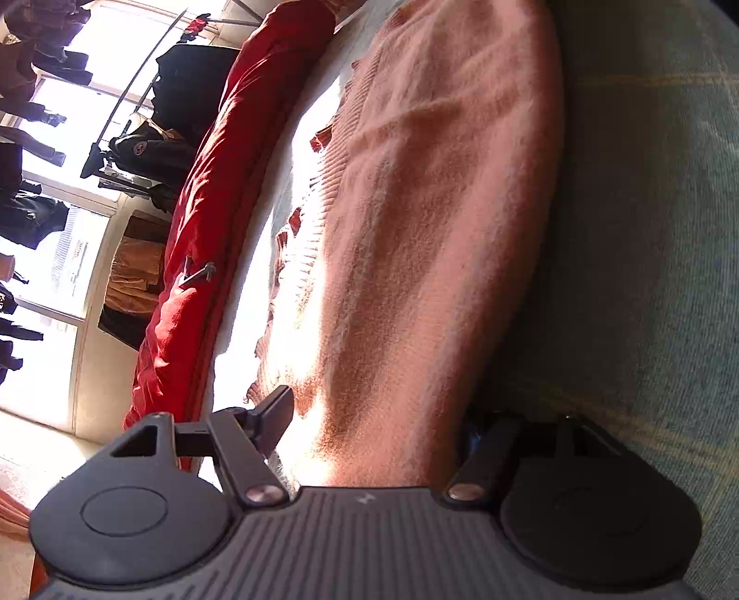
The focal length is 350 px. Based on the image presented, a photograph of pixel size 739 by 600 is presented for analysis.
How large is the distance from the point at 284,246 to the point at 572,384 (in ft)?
1.04

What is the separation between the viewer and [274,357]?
0.27m

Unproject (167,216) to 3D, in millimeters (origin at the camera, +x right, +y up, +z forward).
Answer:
(-1109, 531, 1647)

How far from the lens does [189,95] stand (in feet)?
4.70

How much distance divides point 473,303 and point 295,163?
42.8 centimetres

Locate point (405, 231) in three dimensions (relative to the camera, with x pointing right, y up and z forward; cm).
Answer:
(2.1, 4.3, 18.0)

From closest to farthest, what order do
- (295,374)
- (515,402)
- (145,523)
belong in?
(145,523), (515,402), (295,374)

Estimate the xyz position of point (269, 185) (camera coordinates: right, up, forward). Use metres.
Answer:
(-0.168, 0.220, 0.556)

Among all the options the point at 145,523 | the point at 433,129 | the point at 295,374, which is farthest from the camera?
the point at 295,374

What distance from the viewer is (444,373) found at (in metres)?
0.12

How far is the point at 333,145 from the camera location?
30.5 centimetres

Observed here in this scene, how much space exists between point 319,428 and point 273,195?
42.3 centimetres

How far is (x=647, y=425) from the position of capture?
7.7 cm

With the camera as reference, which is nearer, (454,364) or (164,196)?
(454,364)

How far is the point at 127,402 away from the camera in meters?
1.83

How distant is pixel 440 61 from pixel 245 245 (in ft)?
1.55

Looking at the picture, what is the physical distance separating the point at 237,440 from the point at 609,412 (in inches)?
4.51

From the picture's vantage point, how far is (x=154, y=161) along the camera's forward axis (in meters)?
1.13

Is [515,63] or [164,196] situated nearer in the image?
[515,63]

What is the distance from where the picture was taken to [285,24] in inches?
23.50

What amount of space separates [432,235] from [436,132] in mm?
65

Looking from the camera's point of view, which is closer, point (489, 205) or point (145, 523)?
point (145, 523)

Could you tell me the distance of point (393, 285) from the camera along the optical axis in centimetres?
17.8
